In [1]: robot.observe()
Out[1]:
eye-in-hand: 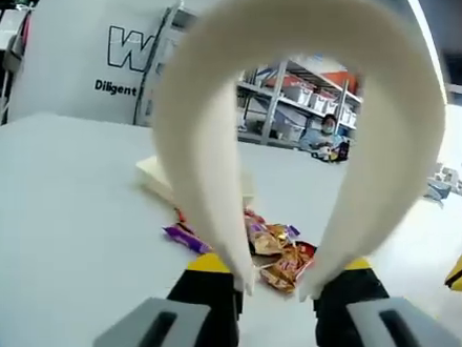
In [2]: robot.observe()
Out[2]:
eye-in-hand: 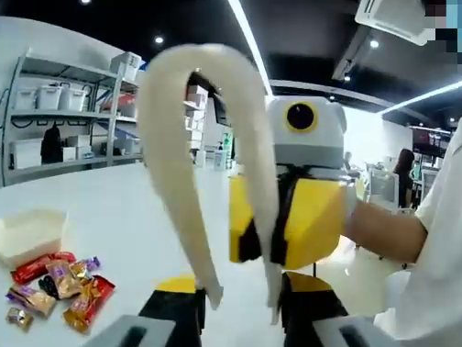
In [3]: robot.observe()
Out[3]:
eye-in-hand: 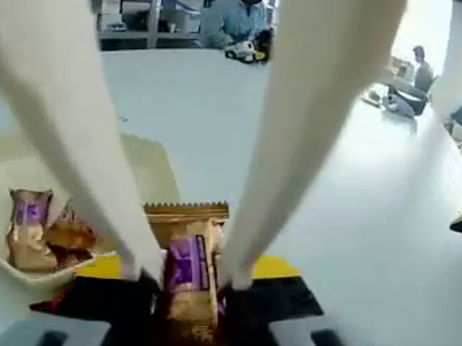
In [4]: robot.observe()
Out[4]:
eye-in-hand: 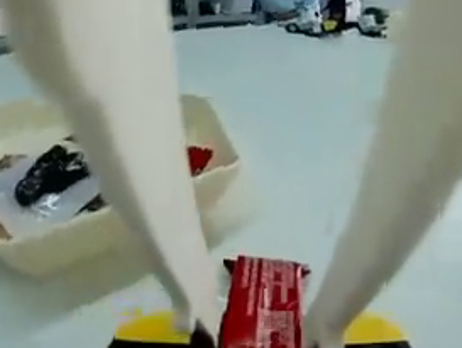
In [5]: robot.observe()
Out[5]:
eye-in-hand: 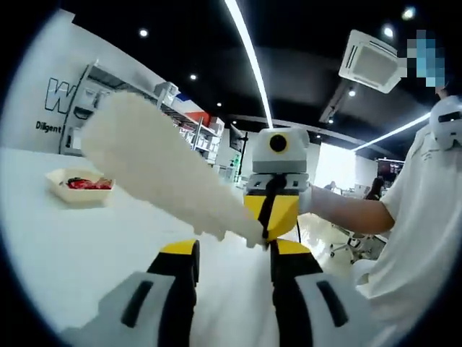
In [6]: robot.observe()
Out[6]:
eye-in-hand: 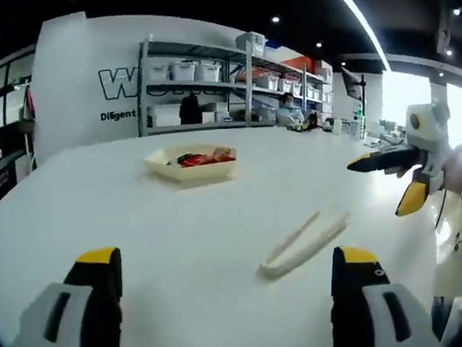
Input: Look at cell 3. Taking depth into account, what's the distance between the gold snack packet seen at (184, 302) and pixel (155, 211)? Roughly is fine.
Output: Just about 5 cm.
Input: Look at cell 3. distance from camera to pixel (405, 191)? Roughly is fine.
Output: Around 37 cm.
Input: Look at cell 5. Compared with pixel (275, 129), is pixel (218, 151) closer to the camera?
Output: No
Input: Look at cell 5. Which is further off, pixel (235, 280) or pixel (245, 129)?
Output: That would be pixel (245, 129).
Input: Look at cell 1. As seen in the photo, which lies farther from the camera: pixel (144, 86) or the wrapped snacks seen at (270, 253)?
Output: Looks like pixel (144, 86).
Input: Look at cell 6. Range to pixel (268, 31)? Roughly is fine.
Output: That's 278 cm.
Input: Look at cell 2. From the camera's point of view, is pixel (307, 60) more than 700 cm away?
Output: No
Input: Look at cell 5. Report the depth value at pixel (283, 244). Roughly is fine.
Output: It's 9 cm away.
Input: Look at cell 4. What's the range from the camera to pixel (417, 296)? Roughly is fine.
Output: I'd estimate 14 cm.
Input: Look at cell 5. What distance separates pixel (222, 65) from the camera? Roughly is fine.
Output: That's 253 cm.
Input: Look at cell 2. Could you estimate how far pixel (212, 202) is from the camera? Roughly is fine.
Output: I'd say 59 cm.
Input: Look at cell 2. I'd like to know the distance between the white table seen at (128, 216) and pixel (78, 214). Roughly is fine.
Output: About 15 cm.
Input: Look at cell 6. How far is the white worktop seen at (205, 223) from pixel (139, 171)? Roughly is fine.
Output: I get 26 cm.
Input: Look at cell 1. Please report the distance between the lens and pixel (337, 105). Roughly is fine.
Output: 331 cm, roughly.
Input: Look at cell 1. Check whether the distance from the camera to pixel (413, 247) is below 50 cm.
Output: Yes
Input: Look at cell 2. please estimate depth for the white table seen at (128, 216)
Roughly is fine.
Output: 41 cm or so.
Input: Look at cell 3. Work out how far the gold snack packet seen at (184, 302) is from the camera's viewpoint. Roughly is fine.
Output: The gold snack packet seen at (184, 302) sits about 10 cm away.
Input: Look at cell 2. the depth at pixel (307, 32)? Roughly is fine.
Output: Depth: 240 cm.
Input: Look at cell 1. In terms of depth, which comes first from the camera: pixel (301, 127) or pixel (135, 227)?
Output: Pixel (135, 227) is the nearer one.
